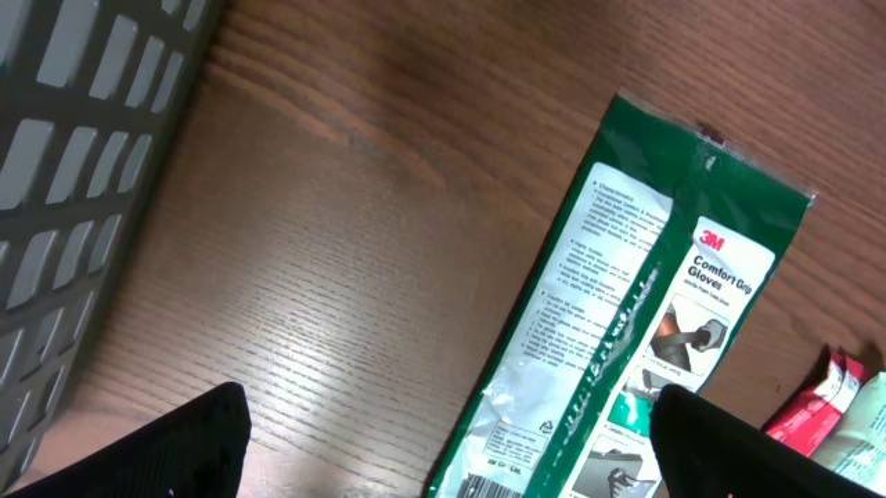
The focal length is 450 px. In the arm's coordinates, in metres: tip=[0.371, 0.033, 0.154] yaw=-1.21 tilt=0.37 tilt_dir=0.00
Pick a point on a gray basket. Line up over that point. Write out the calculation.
Gray basket: at (100, 56)
Where the gripper would land: (405, 278)
Gap right in the image ≈ -0.098 m
Gap up in the image ≈ 0.086 m
Image right, in the arm's axes = (cos(yaw), sin(yaw)) = (cos(-1.21), sin(-1.21)) = (0.353, -0.936)
Image up, in the arm's axes = (-sin(yaw), cos(yaw)) = (0.936, 0.353)
Move = gap right · image right + gap up · image up = -0.098 · (0.353, -0.936) + 0.086 · (0.936, 0.353) = (0.046, 0.122) m
Target = tip + move = (0.371, 0.033) + (0.046, 0.122) = (0.417, 0.155) m
Length of the move = √(0.046² + 0.122²) = 0.130 m
Lined up before the move (within 0.02 m)? 0.130 ≥ 0.02, so no
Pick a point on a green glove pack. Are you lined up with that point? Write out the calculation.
Green glove pack: at (674, 227)
Where the gripper would land: (405, 278)
Gap right in the image ≈ 0.151 m
Gap up in the image ≈ 0.031 m
Image right, in the arm's axes = (cos(yaw), sin(yaw)) = (cos(-1.21), sin(-1.21)) = (0.353, -0.936)
Image up, in the arm's axes = (-sin(yaw), cos(yaw)) = (0.936, 0.353)
Move = gap right · image right + gap up · image up = 0.151 · (0.353, -0.936) + 0.031 · (0.936, 0.353) = (0.082, -0.130) m
Target = tip + move = (0.371, 0.033) + (0.082, -0.130) = (0.453, -0.097) m
Length of the move = √(0.082² + (-0.130)²) = 0.154 m
Lined up (within 0.02 m)? 0.154 ≥ 0.02, so no
